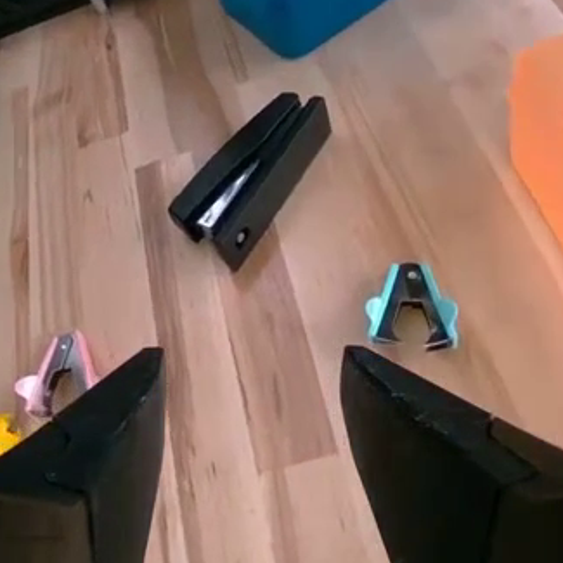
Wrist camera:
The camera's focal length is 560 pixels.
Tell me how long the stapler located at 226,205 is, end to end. about 4.4 inches
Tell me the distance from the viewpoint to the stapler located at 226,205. about 13.8 inches
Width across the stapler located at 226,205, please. about 2.0 inches
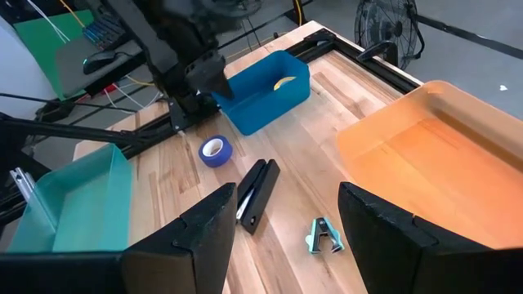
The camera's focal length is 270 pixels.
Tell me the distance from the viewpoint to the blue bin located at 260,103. about 19.8 inches
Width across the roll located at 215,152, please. about 2.4 inches
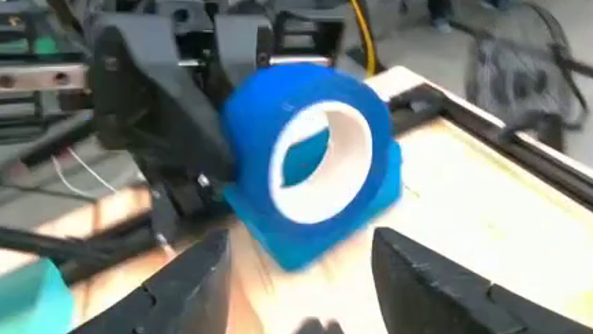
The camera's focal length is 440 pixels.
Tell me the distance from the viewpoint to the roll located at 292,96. about 5.3 inches
